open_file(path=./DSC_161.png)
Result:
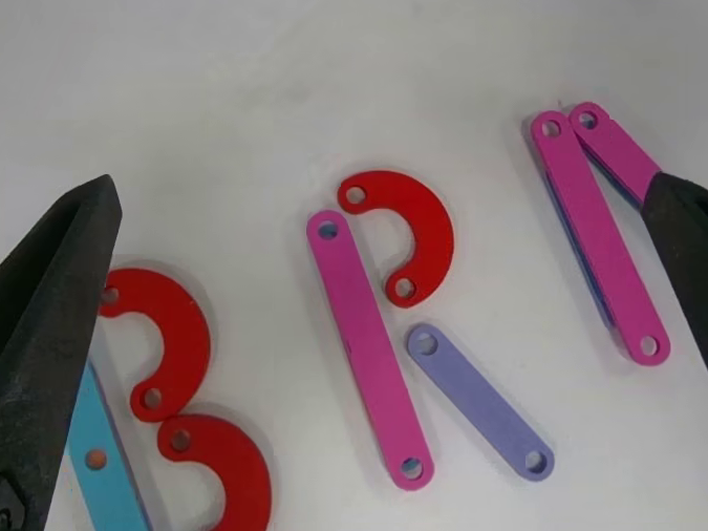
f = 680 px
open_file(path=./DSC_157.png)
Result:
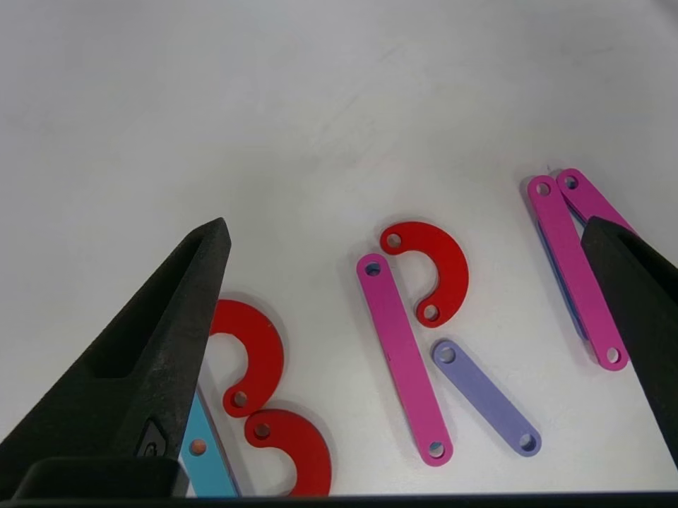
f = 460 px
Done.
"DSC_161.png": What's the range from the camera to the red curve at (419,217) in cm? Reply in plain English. About 32.7 centimeters.
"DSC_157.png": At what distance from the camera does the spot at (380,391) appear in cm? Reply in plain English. Roughly 27.7 centimeters from the viewpoint.
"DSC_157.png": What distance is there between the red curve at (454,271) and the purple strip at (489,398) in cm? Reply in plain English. It comes to 8.0 centimeters.
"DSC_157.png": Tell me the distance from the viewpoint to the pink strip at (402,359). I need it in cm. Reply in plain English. Estimated at 26.9 centimeters.
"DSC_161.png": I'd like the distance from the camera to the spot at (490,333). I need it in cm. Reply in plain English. Its depth is about 32.5 centimeters.
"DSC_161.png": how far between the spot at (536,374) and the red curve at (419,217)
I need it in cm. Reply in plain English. Best guess: 9.2 centimeters.
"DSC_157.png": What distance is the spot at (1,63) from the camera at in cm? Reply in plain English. Maybe 31.6 centimeters.
